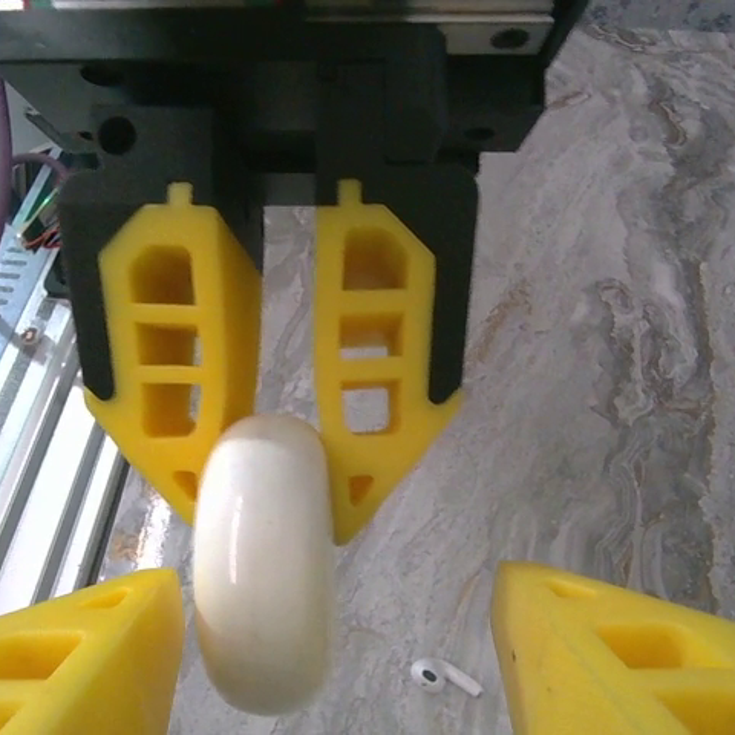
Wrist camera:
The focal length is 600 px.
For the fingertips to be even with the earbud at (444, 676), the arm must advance 11.4 cm.
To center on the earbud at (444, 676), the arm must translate right.
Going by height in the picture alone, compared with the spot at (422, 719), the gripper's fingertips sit higher.
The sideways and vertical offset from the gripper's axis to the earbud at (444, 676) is 5.1 cm right and 16.8 cm down.
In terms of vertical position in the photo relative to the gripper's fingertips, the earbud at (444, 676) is further down.
